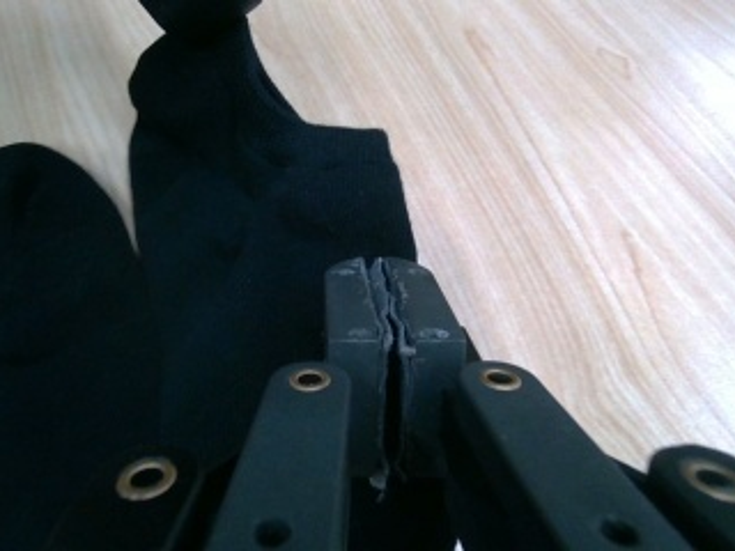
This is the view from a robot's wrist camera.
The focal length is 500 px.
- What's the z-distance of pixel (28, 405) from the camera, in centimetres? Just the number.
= 12.0
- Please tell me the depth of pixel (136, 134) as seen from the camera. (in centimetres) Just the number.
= 17.7
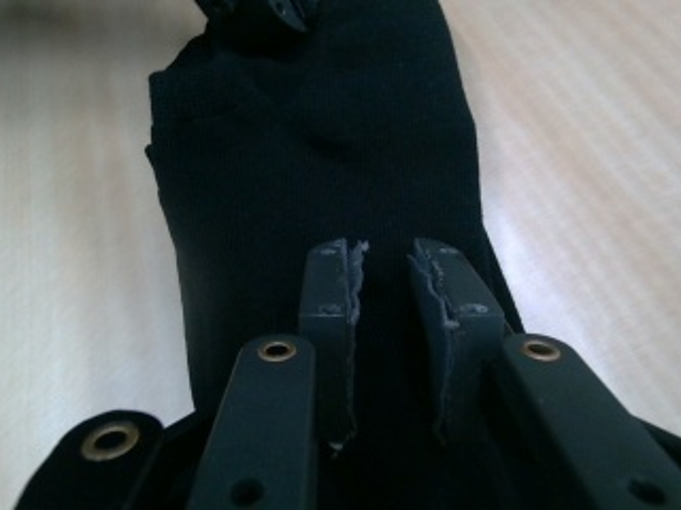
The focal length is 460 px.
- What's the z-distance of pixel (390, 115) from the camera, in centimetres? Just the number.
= 12.1
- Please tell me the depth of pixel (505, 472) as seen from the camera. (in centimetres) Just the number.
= 6.9
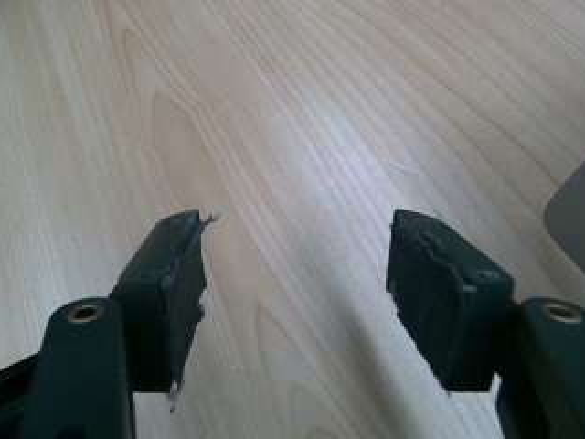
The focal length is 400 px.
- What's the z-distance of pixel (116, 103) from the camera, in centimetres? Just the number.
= 20.8
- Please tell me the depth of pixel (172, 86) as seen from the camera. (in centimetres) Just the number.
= 20.8
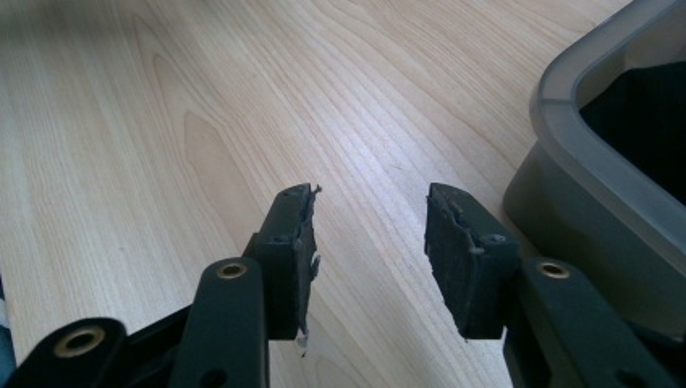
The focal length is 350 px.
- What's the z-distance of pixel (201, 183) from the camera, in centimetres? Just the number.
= 19.4
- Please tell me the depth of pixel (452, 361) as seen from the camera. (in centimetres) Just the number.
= 14.6
